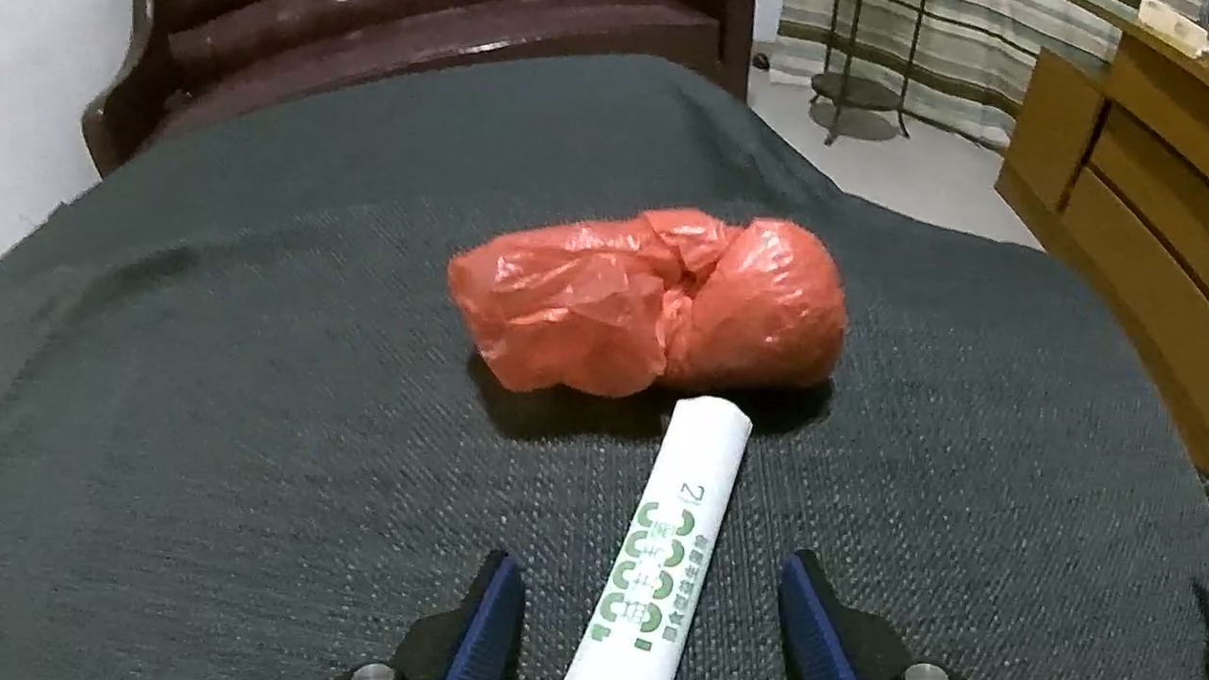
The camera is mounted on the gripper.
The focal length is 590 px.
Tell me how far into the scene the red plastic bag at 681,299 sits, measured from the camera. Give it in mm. 140 millimetres, roughly.
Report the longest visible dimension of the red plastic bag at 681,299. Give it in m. It's about 0.09 metres long.
